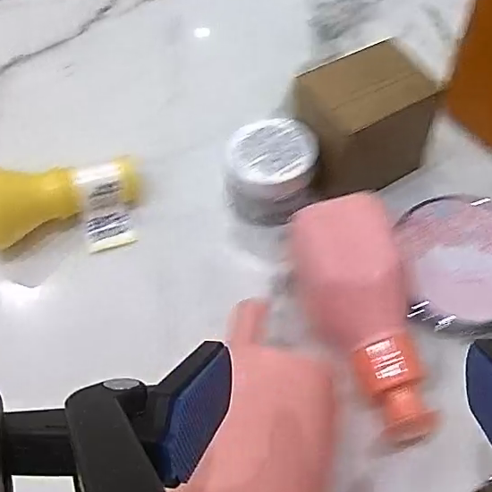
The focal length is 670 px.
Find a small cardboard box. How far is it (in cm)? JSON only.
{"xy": [368, 105], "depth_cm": 29.0}
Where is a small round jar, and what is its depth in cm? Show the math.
Position in the image: (267, 153)
Edge pixels: (265, 223), (275, 118)
Size in pixels = sqrt((275 - 265)^2 + (223 - 118)^2) = 105 px
Physical size ≈ 4.9 cm
Depth = focal length * physical size / size in pixels = 670 * 4.9 / 105 = 31.3 cm
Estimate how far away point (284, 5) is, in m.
0.418
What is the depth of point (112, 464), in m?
0.076
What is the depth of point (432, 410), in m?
0.248
